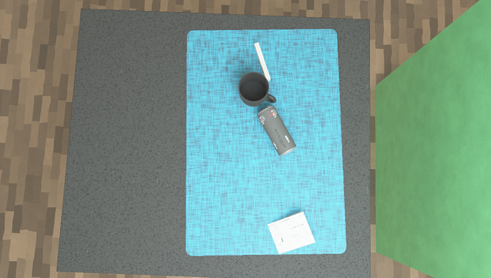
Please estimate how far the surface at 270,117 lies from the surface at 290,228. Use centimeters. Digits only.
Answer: 29.8
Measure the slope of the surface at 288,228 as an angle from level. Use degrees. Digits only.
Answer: 22
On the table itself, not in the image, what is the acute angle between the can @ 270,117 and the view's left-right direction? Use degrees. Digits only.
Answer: 62
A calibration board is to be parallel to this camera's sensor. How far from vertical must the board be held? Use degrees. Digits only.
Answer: 82
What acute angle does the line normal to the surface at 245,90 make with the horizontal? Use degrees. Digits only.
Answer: 90
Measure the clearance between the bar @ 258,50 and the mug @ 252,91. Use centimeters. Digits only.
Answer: 1.1
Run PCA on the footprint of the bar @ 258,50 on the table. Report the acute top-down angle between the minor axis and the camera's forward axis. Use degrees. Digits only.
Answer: 72
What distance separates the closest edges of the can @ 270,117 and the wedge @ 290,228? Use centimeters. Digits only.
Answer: 15.5
